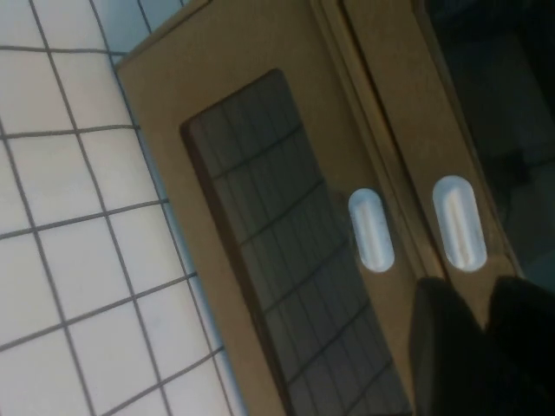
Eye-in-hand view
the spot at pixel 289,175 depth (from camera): 27.5 centimeters
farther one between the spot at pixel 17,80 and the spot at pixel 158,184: The spot at pixel 158,184
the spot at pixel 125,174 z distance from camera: 31.8 centimeters
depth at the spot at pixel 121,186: 31.3 centimeters
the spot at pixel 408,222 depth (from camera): 23.9 centimeters
